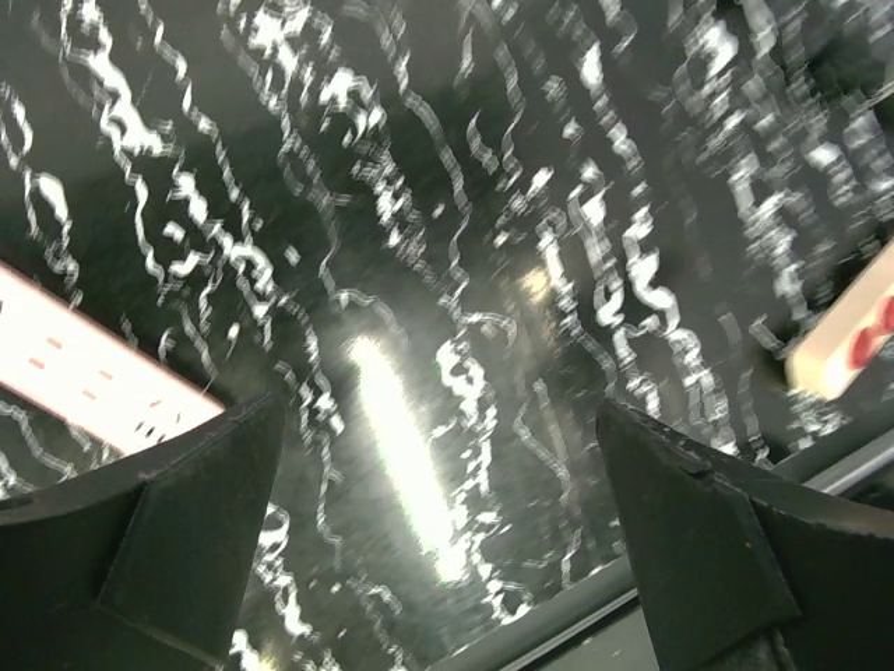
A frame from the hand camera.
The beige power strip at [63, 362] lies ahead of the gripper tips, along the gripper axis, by 0.09 m.
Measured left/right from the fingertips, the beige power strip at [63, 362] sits 0.19 m to the left.
